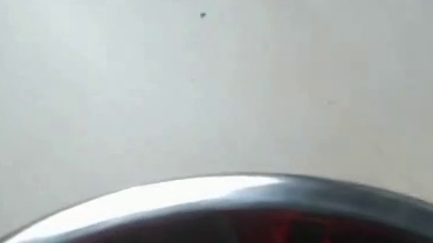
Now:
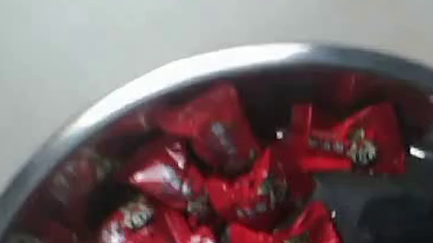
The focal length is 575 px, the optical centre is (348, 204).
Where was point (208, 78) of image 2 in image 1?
out of view
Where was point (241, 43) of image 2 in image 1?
[138, 178]
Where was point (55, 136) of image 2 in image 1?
out of view
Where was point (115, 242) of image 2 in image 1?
out of view
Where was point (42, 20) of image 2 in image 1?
out of view
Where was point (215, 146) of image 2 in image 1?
out of view
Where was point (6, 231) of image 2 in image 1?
out of view
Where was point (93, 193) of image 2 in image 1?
out of view
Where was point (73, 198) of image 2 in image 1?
out of view
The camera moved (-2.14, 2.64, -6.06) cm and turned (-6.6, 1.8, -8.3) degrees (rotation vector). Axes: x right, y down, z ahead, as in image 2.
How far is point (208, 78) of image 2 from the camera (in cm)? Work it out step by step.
Same point in image 1: out of view, so can't triangulate
Depth by eye ≈ 18.4 cm
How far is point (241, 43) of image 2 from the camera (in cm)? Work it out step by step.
Same point in image 1: (138, 178)
Lens distortion: small
Corrected for the turn = (138, 178) rotated by (6.6, -1.8, 8.3) degrees = (125, 78)
Shift in x = 125 − 241 = -116 px
Pixels from centre = 125 − 348 = -223 px
Depth = (focal length × move right − pixels from centre × move ahead) / shift = (575 × (-2.14) − (-223) × (-6.06)) / (-116) = (-1230.5 − 1351.38) / (-116) = -2581.88 / (-116) = 22.3 cm
